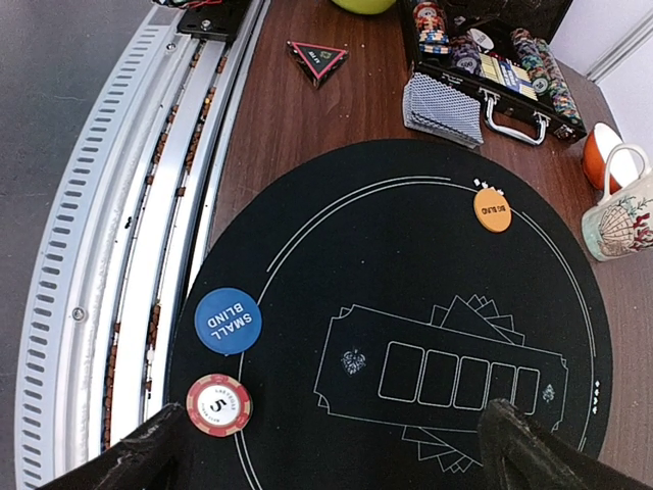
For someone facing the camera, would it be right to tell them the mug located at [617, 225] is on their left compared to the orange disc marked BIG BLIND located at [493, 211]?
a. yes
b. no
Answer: a
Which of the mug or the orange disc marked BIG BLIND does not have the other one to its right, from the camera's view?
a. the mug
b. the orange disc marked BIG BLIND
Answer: a
